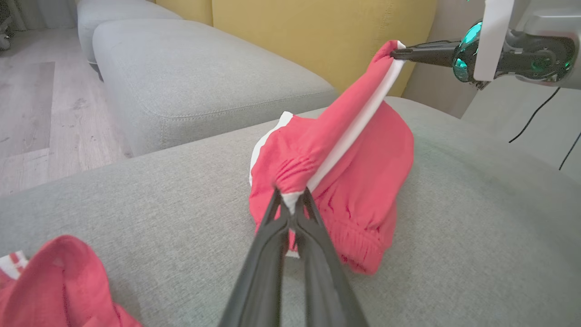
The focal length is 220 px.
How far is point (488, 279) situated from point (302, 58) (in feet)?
2.71

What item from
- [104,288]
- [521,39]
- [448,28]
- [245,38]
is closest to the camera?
[104,288]

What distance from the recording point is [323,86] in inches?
26.37

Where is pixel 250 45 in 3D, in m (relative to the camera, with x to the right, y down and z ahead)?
(-0.155, -0.492, 0.844)

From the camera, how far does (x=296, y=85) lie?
1.991 ft

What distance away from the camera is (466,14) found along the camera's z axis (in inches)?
26.22

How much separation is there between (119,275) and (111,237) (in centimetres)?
3.9

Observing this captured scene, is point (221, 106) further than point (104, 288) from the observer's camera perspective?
Yes

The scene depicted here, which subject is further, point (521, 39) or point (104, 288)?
point (521, 39)

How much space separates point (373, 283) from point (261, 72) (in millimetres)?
581

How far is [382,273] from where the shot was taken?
0.590 feet

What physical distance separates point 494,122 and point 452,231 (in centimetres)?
96.5

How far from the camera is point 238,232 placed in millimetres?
191

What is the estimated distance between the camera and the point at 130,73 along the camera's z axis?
1.768 ft

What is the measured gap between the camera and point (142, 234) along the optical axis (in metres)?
0.18

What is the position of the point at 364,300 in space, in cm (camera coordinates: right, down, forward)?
(5.4, 9.4, 16.2)

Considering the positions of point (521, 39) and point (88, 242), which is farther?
point (521, 39)

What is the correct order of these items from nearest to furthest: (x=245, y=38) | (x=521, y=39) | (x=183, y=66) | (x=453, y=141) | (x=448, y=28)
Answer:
(x=521, y=39)
(x=453, y=141)
(x=183, y=66)
(x=448, y=28)
(x=245, y=38)

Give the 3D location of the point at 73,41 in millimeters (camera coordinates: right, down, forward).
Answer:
(-1843, -1124, 1770)

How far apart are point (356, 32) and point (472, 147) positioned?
1.503 ft

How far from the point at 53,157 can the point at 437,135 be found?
116.3cm

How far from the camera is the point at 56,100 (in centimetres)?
103.0

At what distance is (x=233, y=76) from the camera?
0.55m
